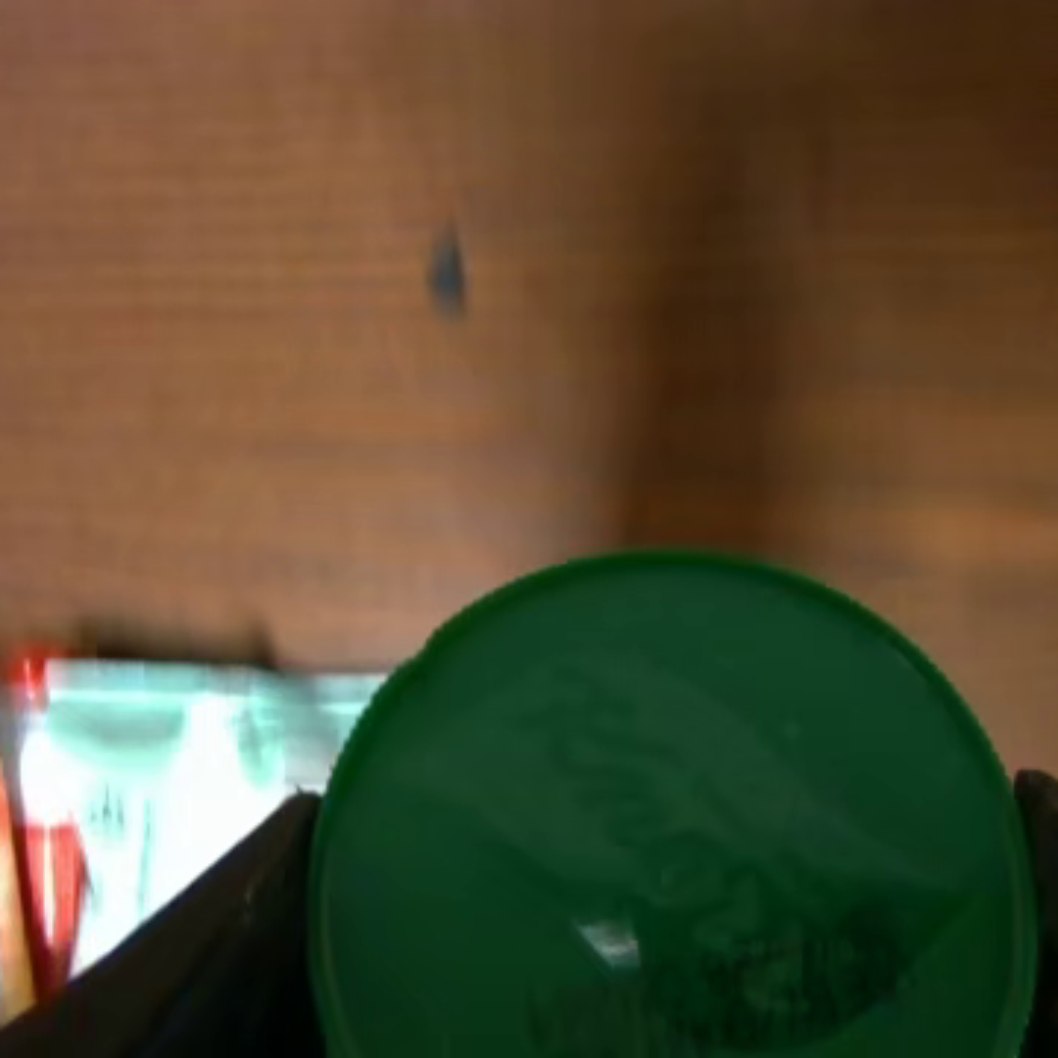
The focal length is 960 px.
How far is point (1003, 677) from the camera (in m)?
0.225
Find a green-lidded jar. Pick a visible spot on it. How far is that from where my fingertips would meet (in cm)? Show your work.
Where the fingertips would meet: pixel (650, 875), depth: about 9.5 cm
Green-lidded jar: pixel (671, 847), depth: about 7.5 cm
Forward = object depth - fingertip depth = 7.5 - 9.5 = -2.0 cm
Right of the fingertips: about 0.2 cm
Down from the fingertips: about -1.0 cm
Total distance = sqrt(forward^2 + right^2 + down^2) = sqrt((-2.0)^2 + 0.2^2 + (-1.0)^2) = 2.2 cm
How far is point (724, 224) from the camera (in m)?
0.219
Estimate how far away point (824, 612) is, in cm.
8.3
